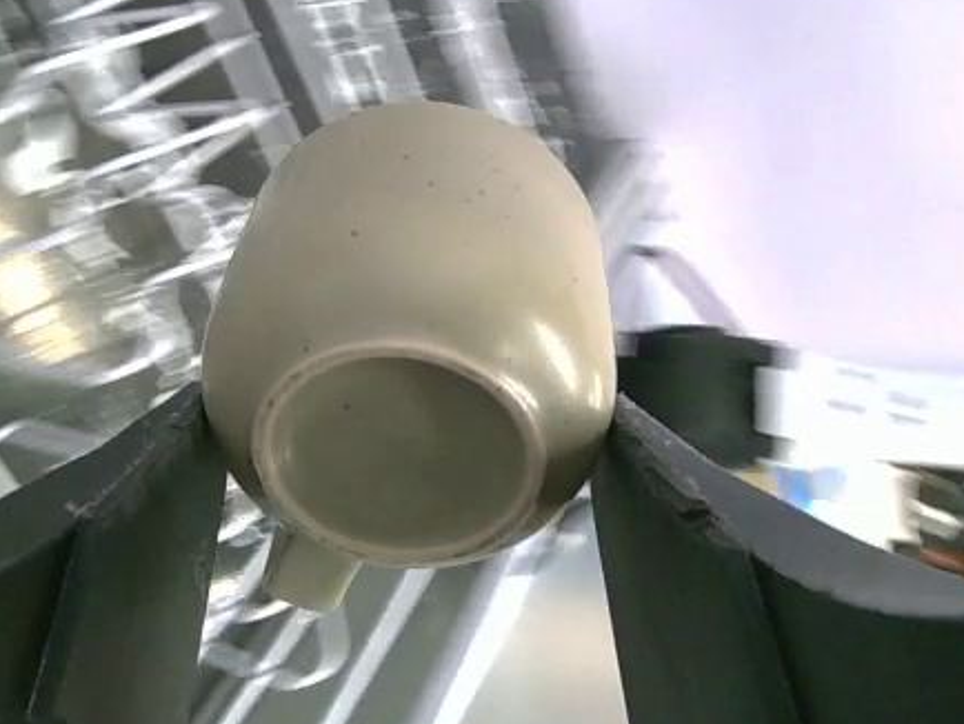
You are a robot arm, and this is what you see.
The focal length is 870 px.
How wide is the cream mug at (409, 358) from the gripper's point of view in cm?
Approx. 6.2cm

